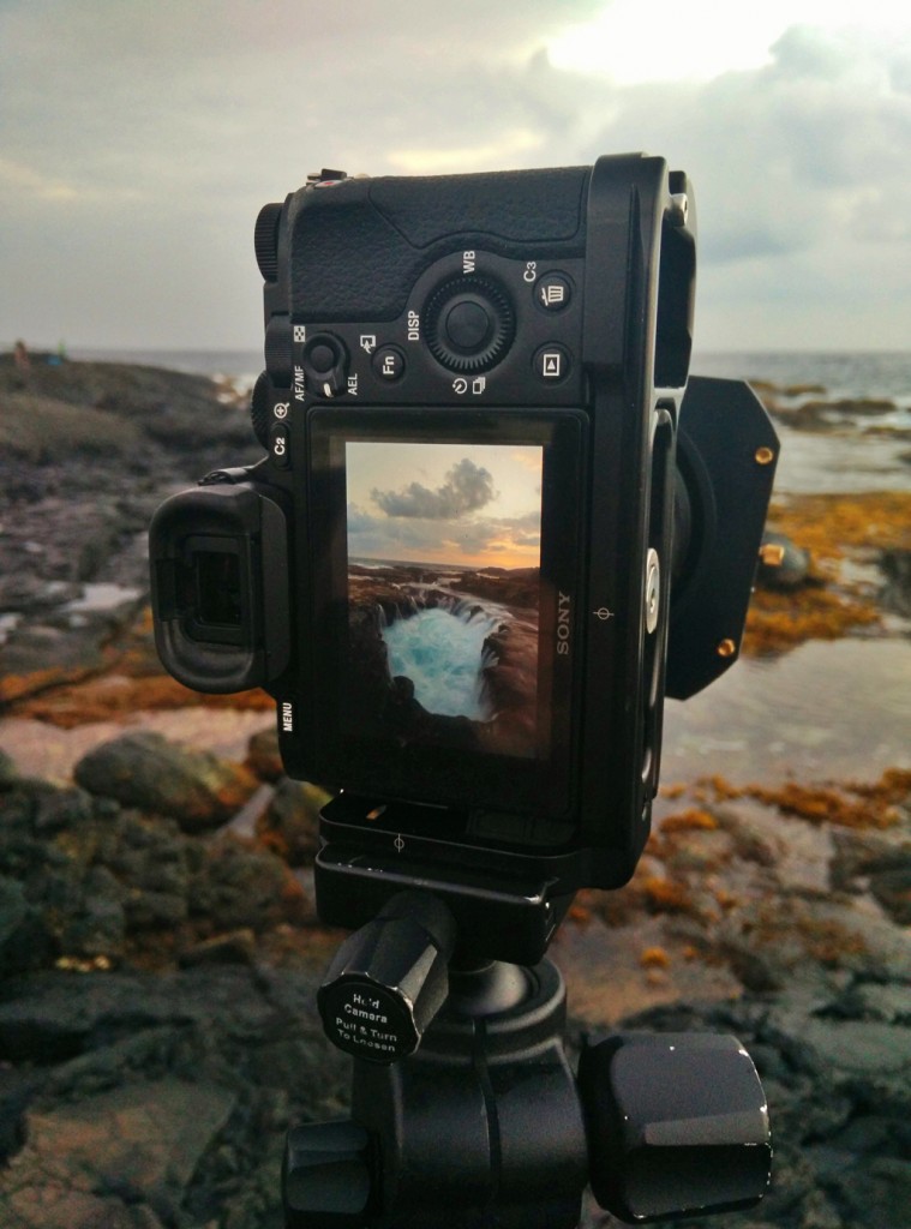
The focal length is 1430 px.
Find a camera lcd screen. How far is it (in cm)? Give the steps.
Position in the image: (448, 603)
Edges: (437, 414), (459, 802)
Span in the image = sqrt((459 - 437)^2 + (802 - 414)^2) = 389 px
True span ≈ 7.8 cm
Distance from the camera = focal length * true span / span in the image = 1430 * 7.8 / 389 = 28.7 cm
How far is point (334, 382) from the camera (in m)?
0.291
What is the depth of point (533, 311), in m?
0.273
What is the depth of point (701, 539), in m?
0.330
